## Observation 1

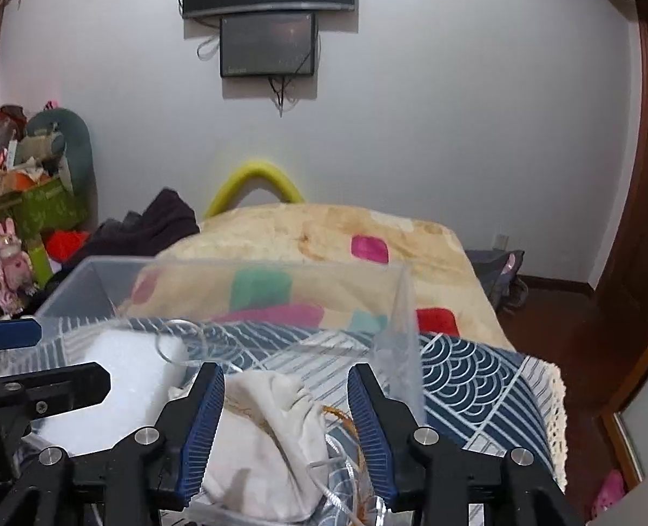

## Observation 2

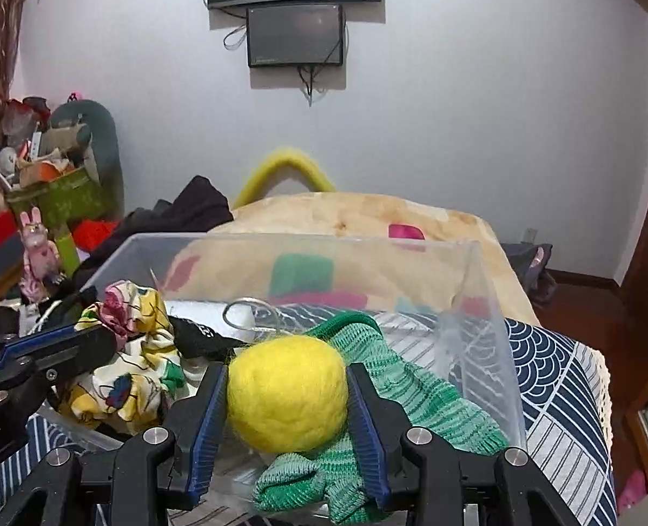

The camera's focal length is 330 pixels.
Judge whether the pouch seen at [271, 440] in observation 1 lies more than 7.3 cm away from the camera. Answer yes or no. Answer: yes
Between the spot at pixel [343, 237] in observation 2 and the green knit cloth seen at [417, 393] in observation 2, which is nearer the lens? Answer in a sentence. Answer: When the green knit cloth seen at [417, 393] in observation 2 and the spot at pixel [343, 237] in observation 2 are compared by distance to the camera, the closer is the green knit cloth seen at [417, 393] in observation 2.
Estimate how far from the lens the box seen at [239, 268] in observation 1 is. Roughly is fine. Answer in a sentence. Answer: In camera coordinates, the box seen at [239, 268] in observation 1 has a depth of 23 cm.
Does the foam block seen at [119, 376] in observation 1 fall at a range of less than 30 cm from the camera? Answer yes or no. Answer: yes
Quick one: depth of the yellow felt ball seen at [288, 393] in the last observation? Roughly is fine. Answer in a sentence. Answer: The yellow felt ball seen at [288, 393] in the last observation is at a depth of 10 cm.
